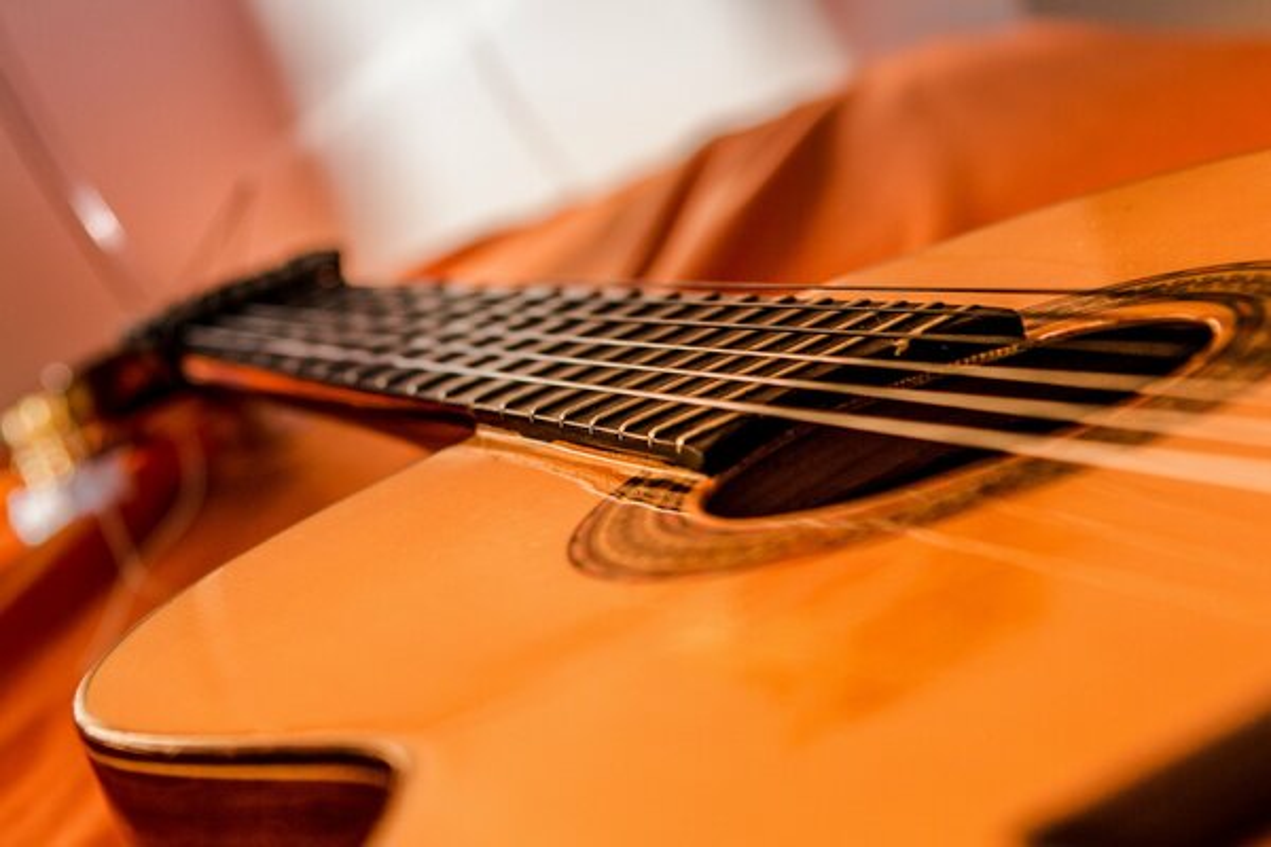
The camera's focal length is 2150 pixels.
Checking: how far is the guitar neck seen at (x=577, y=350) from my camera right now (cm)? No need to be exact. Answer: 61 cm, roughly.
